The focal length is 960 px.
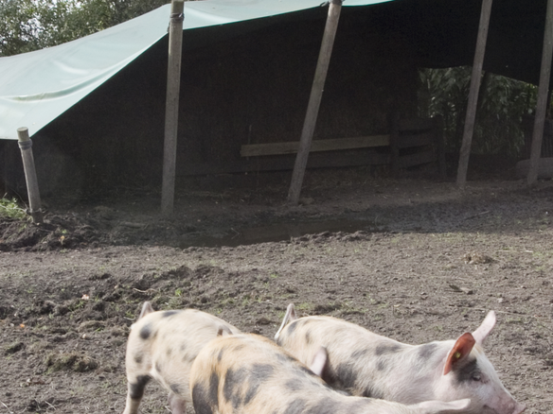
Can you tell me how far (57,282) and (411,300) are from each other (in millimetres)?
3164

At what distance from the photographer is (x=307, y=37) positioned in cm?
1679

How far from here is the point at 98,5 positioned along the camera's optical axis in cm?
3131

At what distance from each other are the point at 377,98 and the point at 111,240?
8.49 m

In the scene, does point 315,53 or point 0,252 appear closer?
point 0,252

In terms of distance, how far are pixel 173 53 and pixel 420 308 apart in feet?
18.4

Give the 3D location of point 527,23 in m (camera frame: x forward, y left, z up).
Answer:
(16.08, -4.09, 2.96)

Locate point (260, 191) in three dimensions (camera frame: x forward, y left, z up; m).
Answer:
(16.03, 0.26, 0.24)

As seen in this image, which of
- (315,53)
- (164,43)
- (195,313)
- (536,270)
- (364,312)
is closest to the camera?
(195,313)

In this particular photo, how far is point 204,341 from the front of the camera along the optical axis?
15.0 feet

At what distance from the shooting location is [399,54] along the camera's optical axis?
18391 millimetres

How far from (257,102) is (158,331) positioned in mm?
12636

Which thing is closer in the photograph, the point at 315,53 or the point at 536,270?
the point at 536,270

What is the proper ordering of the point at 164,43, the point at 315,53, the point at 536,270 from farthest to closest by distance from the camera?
the point at 315,53
the point at 164,43
the point at 536,270

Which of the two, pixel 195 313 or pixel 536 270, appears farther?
pixel 536 270

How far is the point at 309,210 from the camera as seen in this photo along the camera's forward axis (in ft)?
45.3

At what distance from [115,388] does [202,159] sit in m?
10.8

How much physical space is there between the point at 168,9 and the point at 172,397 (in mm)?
9201

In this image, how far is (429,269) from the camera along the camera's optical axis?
30.4 feet

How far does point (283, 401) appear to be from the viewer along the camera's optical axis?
3.59 meters

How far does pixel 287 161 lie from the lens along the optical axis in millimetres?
17173

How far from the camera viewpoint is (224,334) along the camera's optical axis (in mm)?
4511

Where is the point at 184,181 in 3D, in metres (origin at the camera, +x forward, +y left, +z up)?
(16.22, 1.55, 0.42)
